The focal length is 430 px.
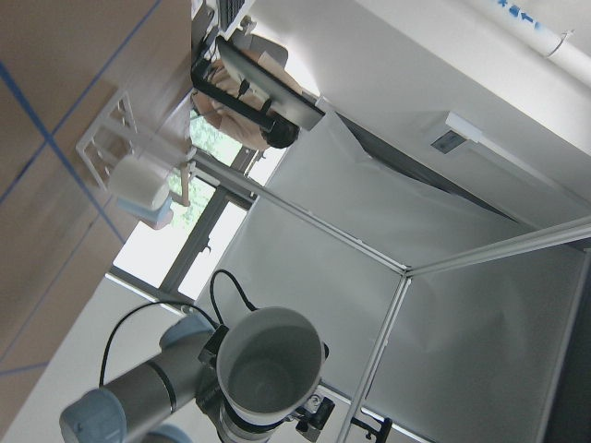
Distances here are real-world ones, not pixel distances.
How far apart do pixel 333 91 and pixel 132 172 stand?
2.433 metres

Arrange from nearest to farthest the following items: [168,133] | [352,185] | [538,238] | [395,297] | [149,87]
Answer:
1. [149,87]
2. [538,238]
3. [168,133]
4. [395,297]
5. [352,185]

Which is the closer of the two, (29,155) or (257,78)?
(29,155)

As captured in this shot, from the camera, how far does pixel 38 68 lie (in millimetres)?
518

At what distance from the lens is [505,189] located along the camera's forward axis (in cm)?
306.5

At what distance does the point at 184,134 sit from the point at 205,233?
5.106 ft

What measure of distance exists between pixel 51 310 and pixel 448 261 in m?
1.092

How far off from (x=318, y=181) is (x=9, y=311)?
2465 millimetres

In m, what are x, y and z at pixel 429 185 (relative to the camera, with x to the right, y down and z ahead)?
(1.035, -0.295, 3.322)

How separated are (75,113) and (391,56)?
212.0 cm

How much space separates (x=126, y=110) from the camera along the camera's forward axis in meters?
0.824

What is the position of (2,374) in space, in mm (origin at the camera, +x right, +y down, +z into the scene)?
(-638, 327, 928)

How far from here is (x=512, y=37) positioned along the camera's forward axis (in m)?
2.343

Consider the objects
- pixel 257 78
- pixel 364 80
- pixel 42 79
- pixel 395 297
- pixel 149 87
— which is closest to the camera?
pixel 42 79

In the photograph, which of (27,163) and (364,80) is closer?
(27,163)

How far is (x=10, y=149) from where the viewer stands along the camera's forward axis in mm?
552

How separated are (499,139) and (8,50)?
2705 millimetres

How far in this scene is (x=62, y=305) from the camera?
1.102 m

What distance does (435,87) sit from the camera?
2482 mm

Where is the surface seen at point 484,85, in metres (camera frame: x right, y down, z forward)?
(1.011, -0.746, 2.304)

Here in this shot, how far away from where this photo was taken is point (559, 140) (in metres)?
2.423

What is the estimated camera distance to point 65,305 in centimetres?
111.9

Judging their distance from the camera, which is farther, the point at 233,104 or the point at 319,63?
the point at 319,63
